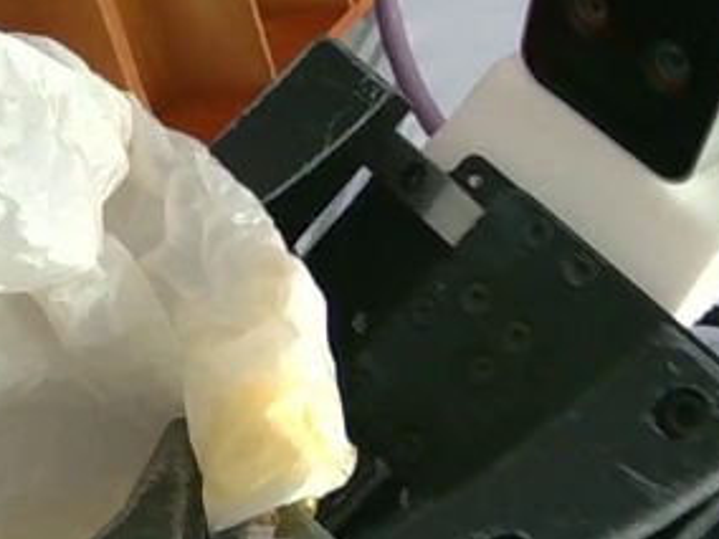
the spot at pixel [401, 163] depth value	20.3 cm
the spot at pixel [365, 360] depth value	19.6 cm
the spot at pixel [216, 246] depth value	13.4 cm
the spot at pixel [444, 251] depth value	20.2 cm
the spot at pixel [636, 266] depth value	19.6 cm
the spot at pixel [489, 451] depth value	18.5 cm
